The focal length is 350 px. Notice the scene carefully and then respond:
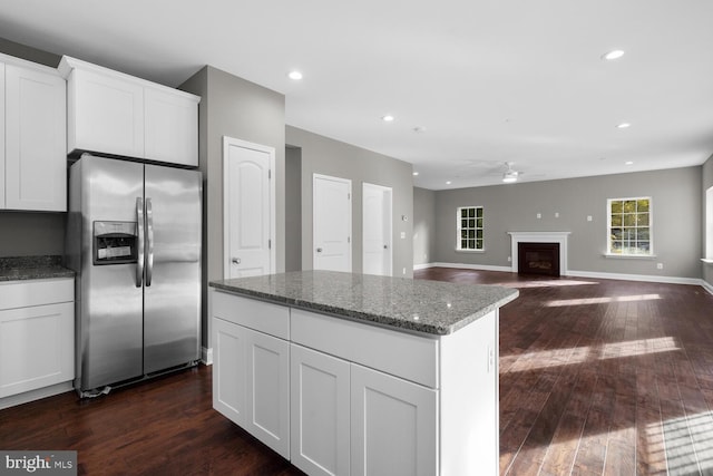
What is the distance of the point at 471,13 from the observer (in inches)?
94.3

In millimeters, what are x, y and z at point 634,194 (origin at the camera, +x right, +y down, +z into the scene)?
(6604, -1032, 8312)

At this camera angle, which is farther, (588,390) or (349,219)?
(349,219)

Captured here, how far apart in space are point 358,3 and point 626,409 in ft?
10.4

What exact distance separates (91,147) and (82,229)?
619 mm

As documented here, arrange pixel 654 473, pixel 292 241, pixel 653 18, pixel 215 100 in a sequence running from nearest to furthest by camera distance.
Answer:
pixel 654 473 → pixel 653 18 → pixel 215 100 → pixel 292 241

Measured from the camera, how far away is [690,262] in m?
7.73

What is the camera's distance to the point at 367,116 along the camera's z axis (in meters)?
4.47

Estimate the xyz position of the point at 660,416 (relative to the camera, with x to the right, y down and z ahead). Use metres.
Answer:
(1.89, 1.11, 2.18)

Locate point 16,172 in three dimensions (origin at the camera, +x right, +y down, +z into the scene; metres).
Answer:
(-2.38, -0.46, 2.45)

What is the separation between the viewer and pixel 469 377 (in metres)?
1.28

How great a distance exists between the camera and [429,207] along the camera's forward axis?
37.3ft

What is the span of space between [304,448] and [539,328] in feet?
11.9

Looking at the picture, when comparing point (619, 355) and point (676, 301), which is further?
point (676, 301)

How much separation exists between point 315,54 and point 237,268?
6.62 feet

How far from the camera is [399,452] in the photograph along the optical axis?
1.22m

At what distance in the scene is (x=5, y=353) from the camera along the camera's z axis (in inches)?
88.4

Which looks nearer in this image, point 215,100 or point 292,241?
point 215,100

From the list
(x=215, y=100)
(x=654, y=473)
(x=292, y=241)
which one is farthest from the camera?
(x=292, y=241)

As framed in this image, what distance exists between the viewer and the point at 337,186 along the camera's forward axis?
5555 millimetres

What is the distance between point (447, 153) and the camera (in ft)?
21.4

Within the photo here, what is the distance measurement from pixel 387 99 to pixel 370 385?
3404 millimetres

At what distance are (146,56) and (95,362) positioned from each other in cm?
245
